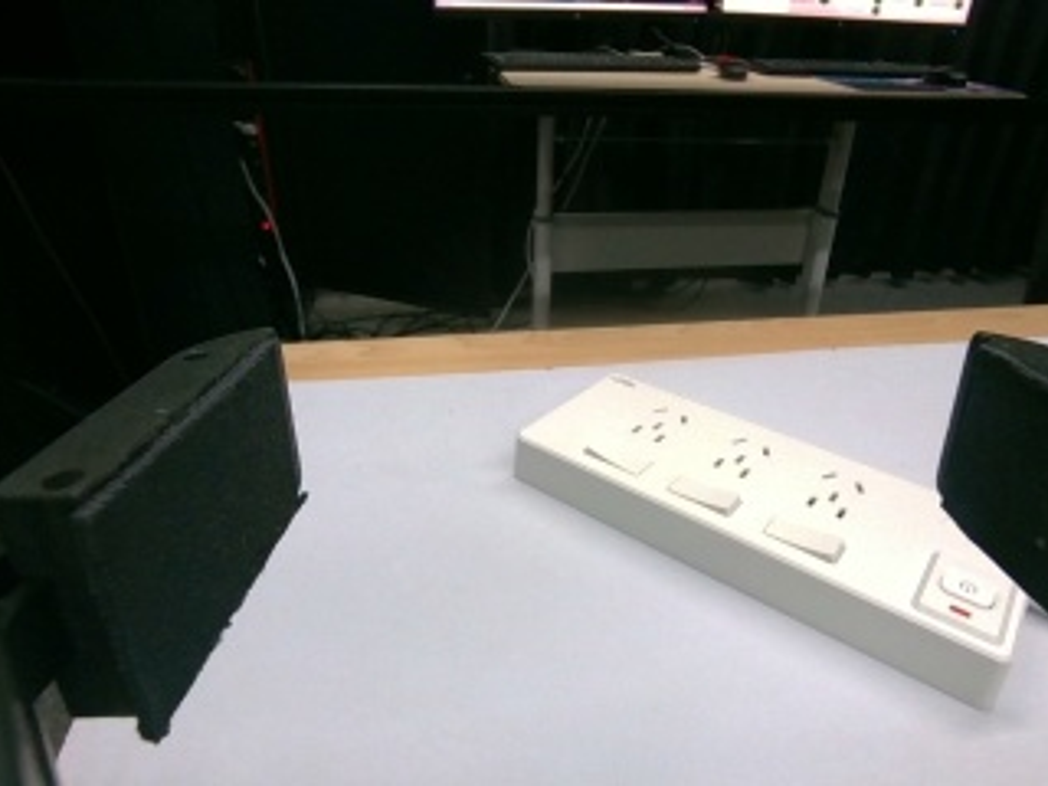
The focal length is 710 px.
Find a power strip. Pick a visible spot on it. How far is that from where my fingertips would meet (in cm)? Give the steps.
Where the fingertips would meet: at (630, 406), depth ≈ 11.2 cm
Power strip: at (820, 532), depth ≈ 28.5 cm
Ahead = object depth - fingertip depth = 28.5 - 11.2 = 17.3 cm
Right of the fingertips ≈ 9.2 cm
Down from the fingertips ≈ 5.4 cm
Total distance = √(ahead² + right² + down²) = √(17.3² + 9.2² + 5.4²) = 20.3 cm
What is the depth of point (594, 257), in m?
1.893
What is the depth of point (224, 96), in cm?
99.2
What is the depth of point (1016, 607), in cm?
25.4
